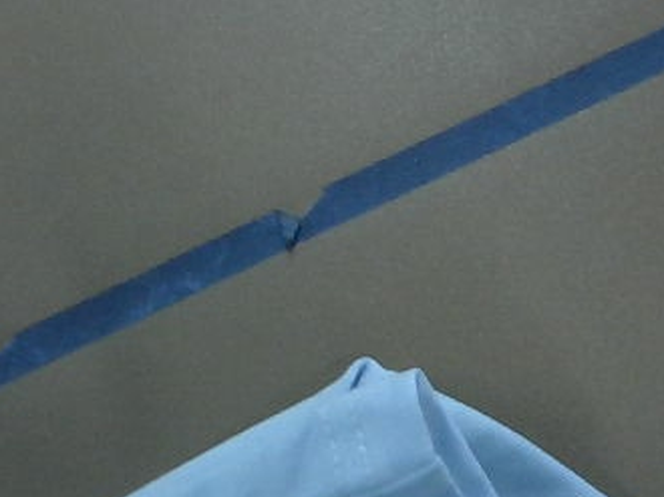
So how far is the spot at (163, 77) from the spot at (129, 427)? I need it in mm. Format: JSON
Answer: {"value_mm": 85}
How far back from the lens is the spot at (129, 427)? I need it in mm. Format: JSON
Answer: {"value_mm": 209}
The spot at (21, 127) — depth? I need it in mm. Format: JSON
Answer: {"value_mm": 232}
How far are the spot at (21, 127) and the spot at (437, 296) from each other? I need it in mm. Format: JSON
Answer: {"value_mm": 111}
